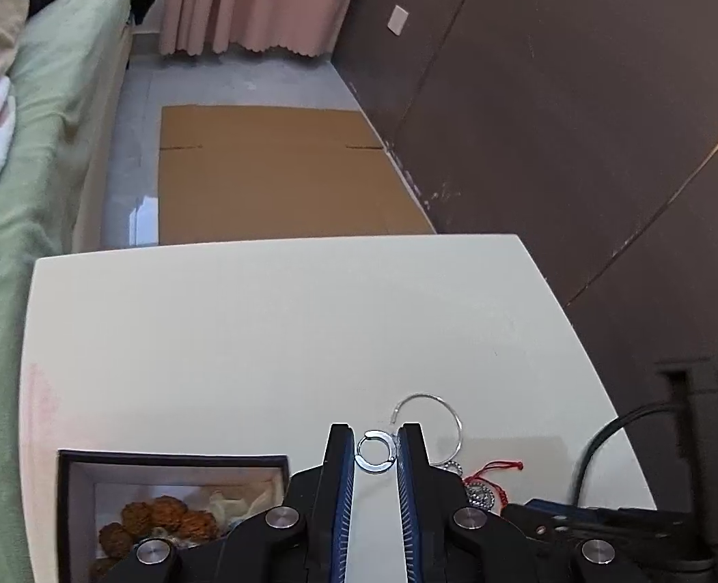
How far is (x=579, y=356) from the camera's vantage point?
34.4 cm

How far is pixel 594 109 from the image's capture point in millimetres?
643

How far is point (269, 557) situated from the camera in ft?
0.213

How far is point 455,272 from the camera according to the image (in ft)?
1.186

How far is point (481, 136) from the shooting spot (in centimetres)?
92.9

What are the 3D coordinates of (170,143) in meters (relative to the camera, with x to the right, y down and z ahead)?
(-0.527, -0.423, 1.047)

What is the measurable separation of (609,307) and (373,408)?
600 millimetres

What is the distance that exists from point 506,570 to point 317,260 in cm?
28.1

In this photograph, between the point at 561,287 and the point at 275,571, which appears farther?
the point at 561,287

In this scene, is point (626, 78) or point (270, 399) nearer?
point (270, 399)

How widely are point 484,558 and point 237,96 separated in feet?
4.858

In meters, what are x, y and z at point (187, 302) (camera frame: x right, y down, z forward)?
(-0.115, 0.006, 0.267)

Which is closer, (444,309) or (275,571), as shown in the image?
(275,571)

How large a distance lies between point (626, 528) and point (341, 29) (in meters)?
1.854

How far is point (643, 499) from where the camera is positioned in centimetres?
26.8

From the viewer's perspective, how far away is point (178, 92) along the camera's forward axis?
3.977ft

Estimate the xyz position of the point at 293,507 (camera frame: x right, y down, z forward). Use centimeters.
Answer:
(-1.4, 4.6, 8.1)

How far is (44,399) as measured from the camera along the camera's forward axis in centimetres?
19.4

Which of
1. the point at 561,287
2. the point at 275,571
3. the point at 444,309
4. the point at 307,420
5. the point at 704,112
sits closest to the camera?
the point at 275,571

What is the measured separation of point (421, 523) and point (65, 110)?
0.564 m

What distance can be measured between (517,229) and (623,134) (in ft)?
1.062

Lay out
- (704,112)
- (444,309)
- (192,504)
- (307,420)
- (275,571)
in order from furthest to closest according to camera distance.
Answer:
(704,112) > (444,309) > (307,420) > (192,504) > (275,571)

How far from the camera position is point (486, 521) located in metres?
0.072
